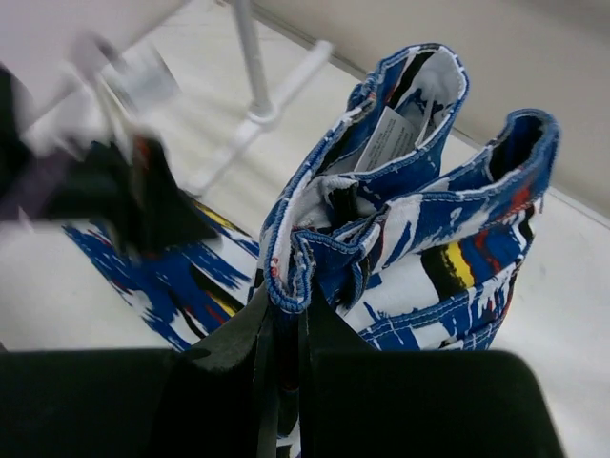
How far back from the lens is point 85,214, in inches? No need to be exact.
10 in from the camera.
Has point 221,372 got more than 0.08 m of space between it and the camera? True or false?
False.
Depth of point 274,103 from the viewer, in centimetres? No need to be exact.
Roughly 63 cm from the viewpoint.
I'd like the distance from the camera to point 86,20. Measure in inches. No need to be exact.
Approximately 26 in.
